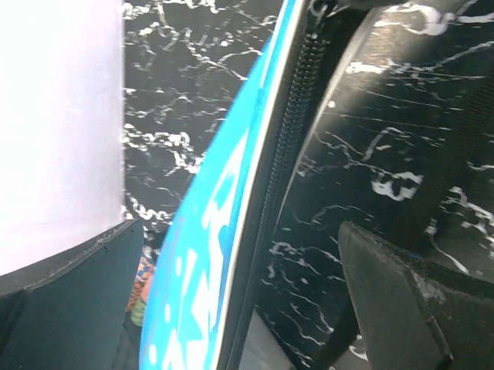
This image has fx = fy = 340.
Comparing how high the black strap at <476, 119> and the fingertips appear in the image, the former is higher.
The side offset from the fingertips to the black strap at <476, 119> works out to 0.17 m right.
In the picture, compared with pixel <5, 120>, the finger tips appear lower.
